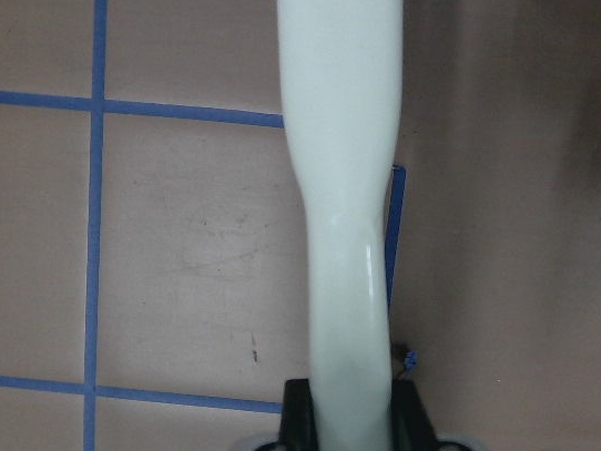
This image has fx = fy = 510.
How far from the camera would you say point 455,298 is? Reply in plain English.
The camera depth at point 455,298 is 41.6 centimetres.
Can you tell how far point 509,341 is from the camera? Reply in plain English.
The camera is separated from point 509,341 by 41.8 centimetres.
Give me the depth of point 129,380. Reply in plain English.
From the viewpoint of this photo, point 129,380 is 44.1 centimetres away.
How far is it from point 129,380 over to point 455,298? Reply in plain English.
The vector from point 129,380 to point 455,298 has a length of 28.2 centimetres.
